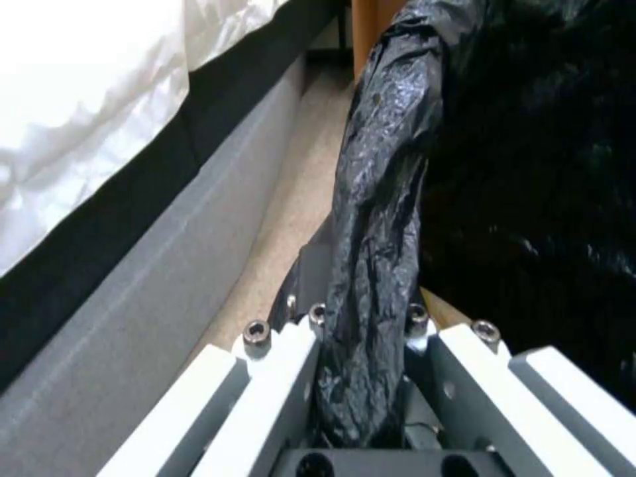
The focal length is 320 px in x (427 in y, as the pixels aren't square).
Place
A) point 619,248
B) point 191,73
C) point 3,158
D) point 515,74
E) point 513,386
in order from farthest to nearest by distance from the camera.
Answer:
point 191,73
point 3,158
point 619,248
point 515,74
point 513,386

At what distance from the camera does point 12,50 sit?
247mm

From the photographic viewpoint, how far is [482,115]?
0.562ft

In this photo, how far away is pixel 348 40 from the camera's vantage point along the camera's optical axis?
4.388ft

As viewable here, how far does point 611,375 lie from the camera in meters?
0.201

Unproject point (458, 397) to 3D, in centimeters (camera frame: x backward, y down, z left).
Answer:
(-8.0, 3.0, -3.5)

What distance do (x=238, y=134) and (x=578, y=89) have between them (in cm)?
57.7

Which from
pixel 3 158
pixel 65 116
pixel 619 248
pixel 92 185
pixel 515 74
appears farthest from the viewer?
pixel 92 185

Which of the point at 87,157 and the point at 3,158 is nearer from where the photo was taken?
the point at 3,158

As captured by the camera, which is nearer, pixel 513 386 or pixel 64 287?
pixel 513 386

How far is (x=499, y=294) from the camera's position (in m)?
0.231

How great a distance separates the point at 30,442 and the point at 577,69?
513mm

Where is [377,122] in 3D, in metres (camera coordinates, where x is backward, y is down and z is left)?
(-0.104, -0.028, -0.020)

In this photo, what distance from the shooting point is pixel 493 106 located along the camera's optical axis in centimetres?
17.0

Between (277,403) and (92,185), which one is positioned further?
(92,185)

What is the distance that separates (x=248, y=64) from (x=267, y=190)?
0.711ft

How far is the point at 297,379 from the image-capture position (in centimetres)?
7.9

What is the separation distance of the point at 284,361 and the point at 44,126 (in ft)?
1.040

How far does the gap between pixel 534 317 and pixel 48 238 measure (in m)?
0.449

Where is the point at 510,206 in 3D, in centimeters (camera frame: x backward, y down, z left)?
(-20.5, -1.5, -12.3)

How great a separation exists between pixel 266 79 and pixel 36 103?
0.532 m

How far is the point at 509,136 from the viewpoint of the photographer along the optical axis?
0.181 meters

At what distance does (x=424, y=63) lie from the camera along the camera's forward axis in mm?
109
